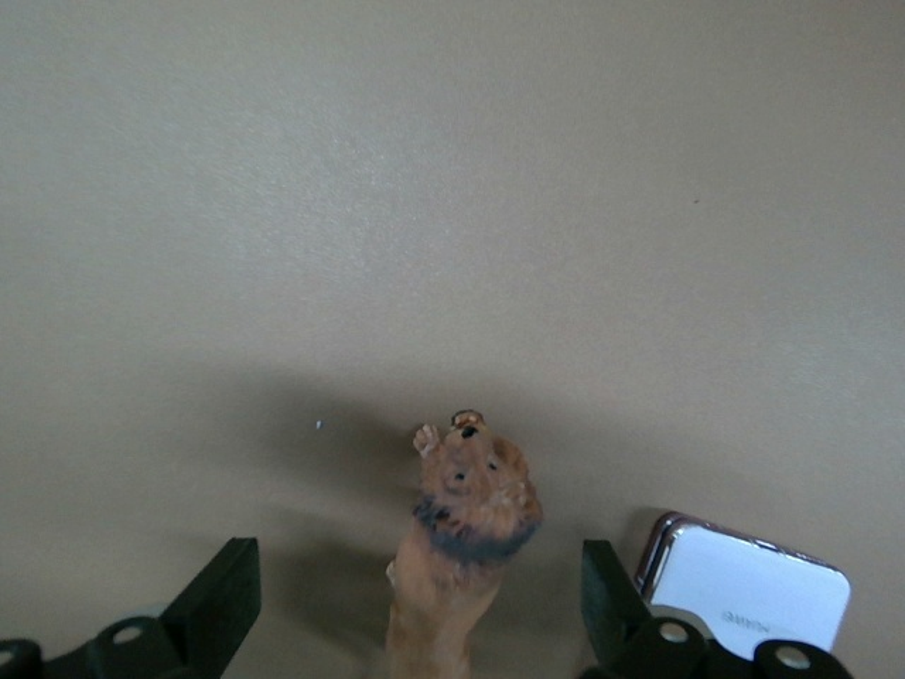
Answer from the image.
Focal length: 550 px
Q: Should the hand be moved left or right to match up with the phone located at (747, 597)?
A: right
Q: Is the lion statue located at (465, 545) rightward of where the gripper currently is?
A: yes
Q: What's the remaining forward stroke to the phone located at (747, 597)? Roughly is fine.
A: 4 cm
